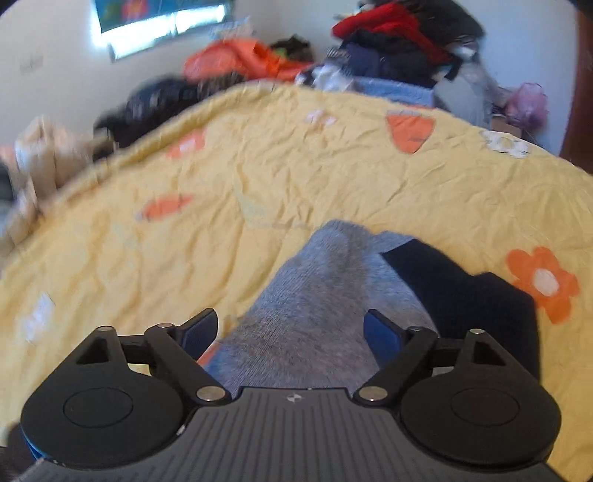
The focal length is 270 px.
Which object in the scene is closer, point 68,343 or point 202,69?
point 68,343

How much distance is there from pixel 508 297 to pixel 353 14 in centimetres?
178.3

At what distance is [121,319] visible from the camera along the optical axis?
0.709 ft

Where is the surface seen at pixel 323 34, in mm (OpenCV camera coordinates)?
(293, -1931, 1952)

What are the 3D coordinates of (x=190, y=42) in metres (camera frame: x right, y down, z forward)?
(-0.804, -1.629, 1.634)

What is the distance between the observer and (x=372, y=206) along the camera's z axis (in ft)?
0.941

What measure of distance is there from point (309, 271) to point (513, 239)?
0.226 metres

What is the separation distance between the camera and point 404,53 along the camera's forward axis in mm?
1089

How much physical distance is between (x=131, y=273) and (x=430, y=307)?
0.273m

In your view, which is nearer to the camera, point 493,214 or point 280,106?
point 493,214

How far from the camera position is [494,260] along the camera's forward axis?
20.9 centimetres

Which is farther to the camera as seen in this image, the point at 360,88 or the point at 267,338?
the point at 360,88

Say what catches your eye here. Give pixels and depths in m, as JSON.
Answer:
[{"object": "grey garment", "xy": [319, 319], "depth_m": 0.150}, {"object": "yellow quilt", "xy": [297, 178], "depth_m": 0.339}]

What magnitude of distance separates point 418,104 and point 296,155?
419mm

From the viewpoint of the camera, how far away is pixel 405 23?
100.3 centimetres

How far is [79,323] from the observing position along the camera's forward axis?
21.2cm

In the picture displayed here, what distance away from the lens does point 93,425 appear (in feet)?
0.120

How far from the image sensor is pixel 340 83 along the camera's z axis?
64.4 cm
